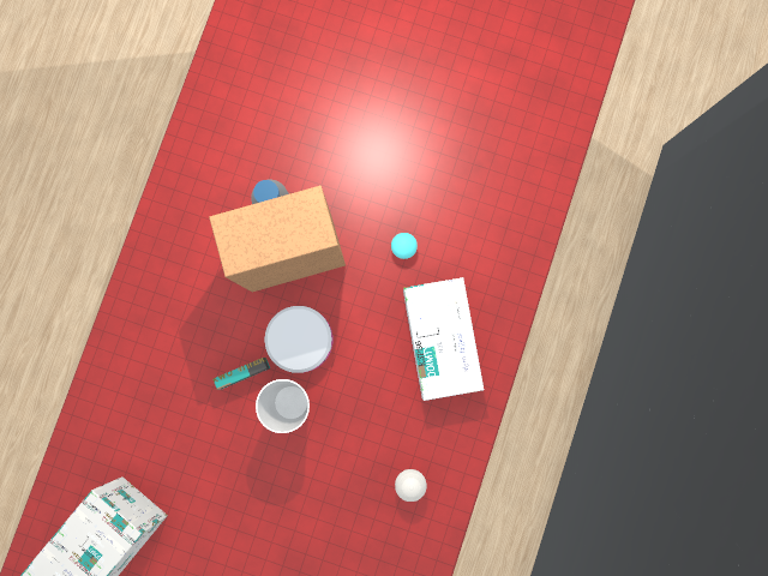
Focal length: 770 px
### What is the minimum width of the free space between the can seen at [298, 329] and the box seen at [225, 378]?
about 8 millimetres

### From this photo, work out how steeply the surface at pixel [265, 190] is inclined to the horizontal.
about 0 degrees

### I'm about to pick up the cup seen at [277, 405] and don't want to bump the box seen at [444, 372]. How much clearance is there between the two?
about 140 millimetres

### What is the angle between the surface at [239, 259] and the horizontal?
about 0 degrees

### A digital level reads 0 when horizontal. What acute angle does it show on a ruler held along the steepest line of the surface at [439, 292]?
about 0 degrees

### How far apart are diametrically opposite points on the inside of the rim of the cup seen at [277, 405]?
about 60 millimetres

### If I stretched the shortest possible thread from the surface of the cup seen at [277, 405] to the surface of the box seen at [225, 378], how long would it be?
about 27 millimetres

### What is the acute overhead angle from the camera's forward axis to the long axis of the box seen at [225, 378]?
about 66 degrees

